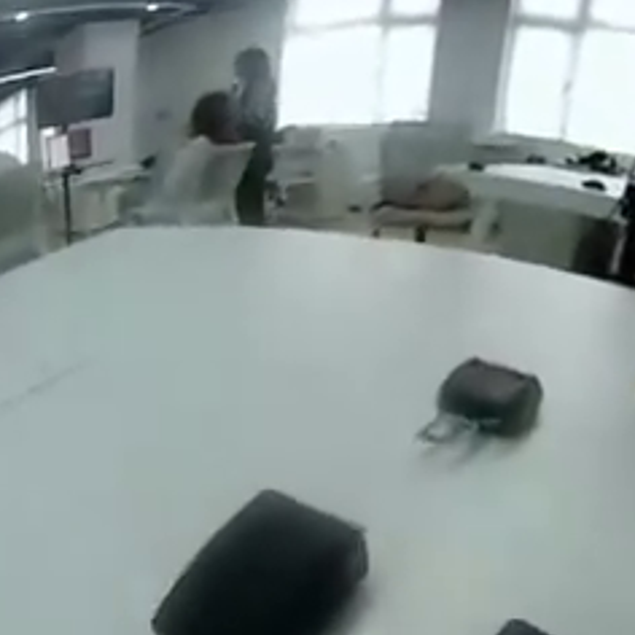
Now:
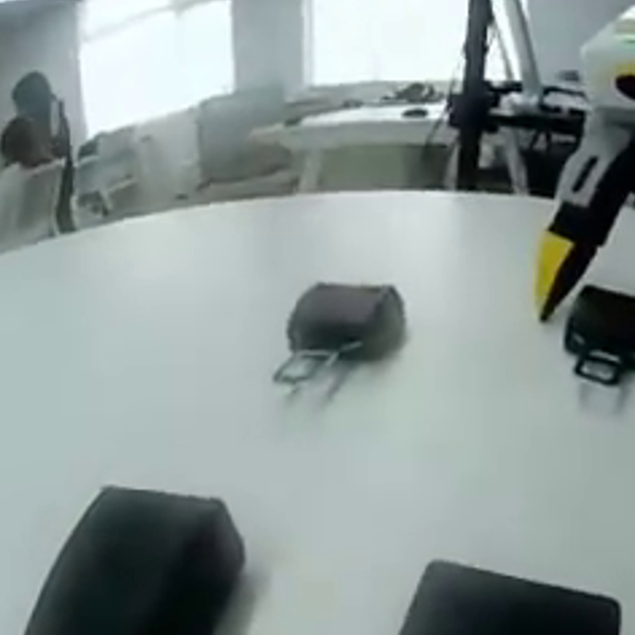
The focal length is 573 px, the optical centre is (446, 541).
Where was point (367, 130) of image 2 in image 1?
[545, 192]
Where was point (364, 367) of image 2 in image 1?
[497, 441]
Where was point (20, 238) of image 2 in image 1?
[196, 209]
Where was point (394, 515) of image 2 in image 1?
[492, 574]
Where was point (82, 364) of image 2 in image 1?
[249, 365]
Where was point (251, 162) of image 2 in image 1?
[430, 195]
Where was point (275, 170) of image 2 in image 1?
[452, 208]
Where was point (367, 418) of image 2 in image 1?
[490, 487]
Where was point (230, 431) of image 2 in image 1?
[372, 466]
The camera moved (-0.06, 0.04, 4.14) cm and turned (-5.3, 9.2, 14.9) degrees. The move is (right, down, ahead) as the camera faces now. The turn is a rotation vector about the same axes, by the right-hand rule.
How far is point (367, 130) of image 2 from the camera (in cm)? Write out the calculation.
In image 1: (545, 192)
Lens distortion: too large to triangulate
Estimated depth: about 158.6 cm
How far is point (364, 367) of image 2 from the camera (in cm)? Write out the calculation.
In image 1: (497, 441)
Lens distortion: too large to triangulate
Estimated depth: about 26.6 cm
